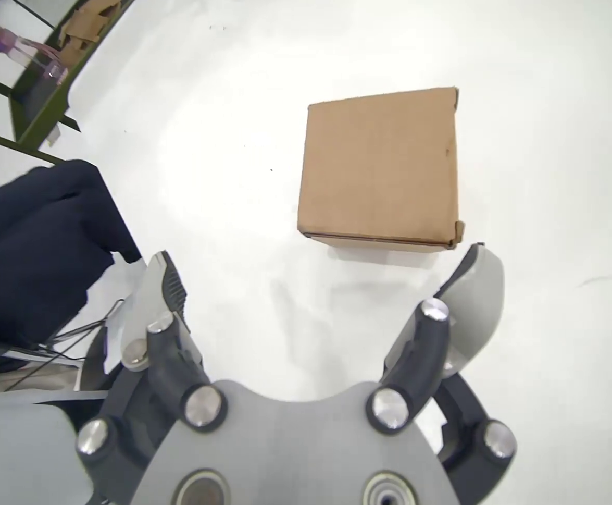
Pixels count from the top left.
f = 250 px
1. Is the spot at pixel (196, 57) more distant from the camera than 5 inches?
yes
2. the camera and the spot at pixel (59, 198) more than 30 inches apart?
no
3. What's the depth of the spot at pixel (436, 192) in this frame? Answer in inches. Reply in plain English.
That's 4.7 inches.
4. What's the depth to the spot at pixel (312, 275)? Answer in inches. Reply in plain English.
About 8.8 inches.
